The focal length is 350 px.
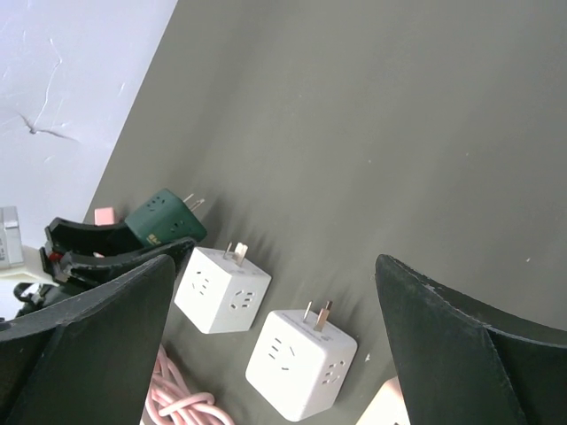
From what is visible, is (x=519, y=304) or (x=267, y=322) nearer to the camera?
(x=519, y=304)

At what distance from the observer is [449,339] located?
0.086m

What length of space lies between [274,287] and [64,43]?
566mm

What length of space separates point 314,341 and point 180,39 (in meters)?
0.523

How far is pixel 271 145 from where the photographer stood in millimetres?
372

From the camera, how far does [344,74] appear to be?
32.7 centimetres

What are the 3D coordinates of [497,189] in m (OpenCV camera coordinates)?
(0.141, -0.017, 0.226)

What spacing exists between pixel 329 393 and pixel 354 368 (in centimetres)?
2.8

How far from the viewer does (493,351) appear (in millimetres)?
69

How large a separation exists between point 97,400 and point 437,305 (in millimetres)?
91

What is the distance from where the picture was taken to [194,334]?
1.303ft

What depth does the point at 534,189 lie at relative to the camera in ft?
0.699

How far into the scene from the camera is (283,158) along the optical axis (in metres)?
0.357

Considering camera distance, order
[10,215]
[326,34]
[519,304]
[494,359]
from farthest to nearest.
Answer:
1. [326,34]
2. [10,215]
3. [519,304]
4. [494,359]

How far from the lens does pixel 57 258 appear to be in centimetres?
31.4

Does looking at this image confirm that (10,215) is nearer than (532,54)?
No

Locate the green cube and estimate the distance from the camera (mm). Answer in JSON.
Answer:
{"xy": [163, 218], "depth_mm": 346}

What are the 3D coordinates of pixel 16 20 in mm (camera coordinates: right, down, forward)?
(-413, -301, 532)
